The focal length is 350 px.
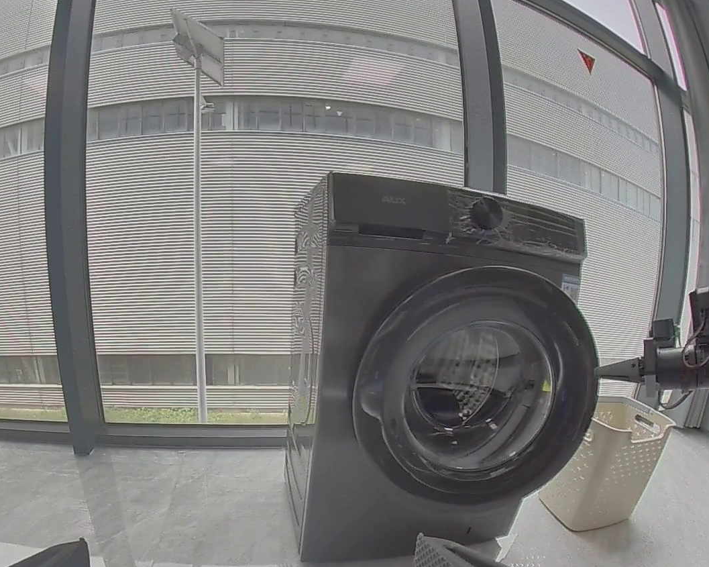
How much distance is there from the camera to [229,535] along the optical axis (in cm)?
68.3

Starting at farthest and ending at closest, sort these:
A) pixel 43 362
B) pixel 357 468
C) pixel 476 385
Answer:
pixel 43 362, pixel 476 385, pixel 357 468

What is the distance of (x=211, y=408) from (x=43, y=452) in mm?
692

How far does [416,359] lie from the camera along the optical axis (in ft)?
2.02

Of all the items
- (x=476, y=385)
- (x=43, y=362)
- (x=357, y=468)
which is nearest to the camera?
(x=357, y=468)

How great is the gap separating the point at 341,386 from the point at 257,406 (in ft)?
2.44

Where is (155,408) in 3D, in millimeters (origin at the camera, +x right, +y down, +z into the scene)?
(-732, 455, 1094)

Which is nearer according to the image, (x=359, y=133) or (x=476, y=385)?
(x=476, y=385)

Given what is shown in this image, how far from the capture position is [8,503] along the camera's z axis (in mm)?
527

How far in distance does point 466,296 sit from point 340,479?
0.42m

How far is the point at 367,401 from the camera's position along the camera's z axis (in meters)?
0.59

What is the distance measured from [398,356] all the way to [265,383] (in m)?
0.77

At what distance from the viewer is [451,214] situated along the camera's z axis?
639mm

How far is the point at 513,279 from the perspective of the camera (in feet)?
2.28

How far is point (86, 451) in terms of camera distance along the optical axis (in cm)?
87.9

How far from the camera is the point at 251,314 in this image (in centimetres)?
118.5

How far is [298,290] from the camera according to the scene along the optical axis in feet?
2.73

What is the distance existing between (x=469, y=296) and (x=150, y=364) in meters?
1.06

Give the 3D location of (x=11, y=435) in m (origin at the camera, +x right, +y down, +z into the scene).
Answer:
(-1.319, 0.540, 0.831)

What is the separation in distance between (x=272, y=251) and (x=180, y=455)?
798 mm

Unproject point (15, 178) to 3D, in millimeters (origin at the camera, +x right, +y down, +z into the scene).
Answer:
(-1148, -471, 874)

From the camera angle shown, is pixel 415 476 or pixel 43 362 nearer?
pixel 415 476

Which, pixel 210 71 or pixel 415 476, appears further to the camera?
pixel 210 71
